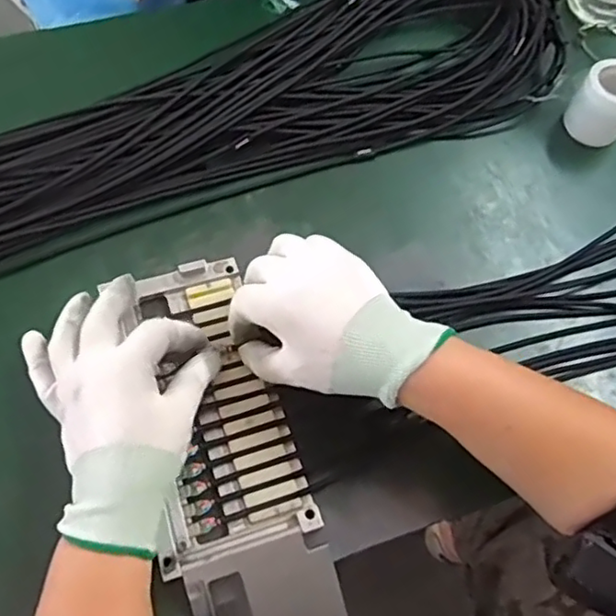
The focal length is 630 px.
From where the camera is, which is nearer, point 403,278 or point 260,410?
point 260,410

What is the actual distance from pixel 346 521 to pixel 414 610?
61.7cm

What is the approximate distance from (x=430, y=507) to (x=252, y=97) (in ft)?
1.122

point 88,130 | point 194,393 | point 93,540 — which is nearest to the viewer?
point 93,540

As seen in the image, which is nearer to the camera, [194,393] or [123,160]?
[194,393]

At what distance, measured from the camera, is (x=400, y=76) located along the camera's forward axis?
21.88 inches

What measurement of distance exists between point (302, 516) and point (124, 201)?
0.264 m

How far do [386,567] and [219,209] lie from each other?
0.665 meters

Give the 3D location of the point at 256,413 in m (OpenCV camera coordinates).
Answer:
(-0.034, 0.070, 0.417)

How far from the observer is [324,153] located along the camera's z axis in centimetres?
51.4

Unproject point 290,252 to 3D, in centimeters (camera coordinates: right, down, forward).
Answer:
(-1.1, -3.6, 40.8)

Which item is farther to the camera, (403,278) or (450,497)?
(403,278)

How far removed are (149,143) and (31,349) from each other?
0.587ft

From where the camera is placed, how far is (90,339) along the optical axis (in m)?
0.391

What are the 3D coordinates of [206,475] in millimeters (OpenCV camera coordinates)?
(-65, 107, 399)

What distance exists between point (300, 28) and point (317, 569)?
1.430 feet

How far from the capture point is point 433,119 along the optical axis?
0.537 m

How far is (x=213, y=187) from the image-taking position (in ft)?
1.620

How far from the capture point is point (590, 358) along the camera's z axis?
0.463 m

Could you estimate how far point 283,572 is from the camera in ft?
1.240

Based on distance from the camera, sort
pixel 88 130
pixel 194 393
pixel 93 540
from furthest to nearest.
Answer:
pixel 88 130 → pixel 194 393 → pixel 93 540

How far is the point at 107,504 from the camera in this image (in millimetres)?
333

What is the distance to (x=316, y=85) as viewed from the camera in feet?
1.744
